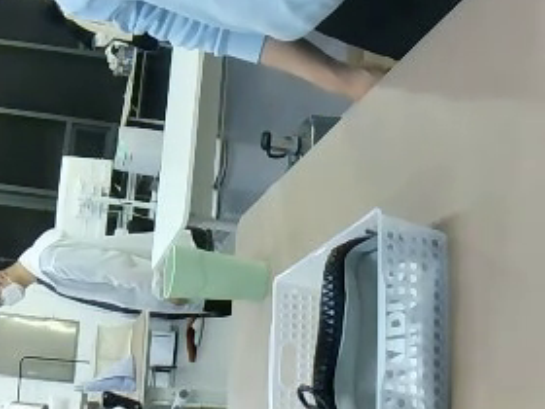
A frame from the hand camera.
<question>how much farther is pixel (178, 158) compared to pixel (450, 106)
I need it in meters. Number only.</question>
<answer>1.420</answer>
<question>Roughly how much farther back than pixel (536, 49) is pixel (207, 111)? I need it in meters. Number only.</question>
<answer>1.554</answer>
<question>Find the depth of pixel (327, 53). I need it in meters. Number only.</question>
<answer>0.936</answer>
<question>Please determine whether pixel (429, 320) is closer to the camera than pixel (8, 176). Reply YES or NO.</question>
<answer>YES.</answer>
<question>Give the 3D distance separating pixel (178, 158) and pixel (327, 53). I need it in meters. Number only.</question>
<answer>1.197</answer>
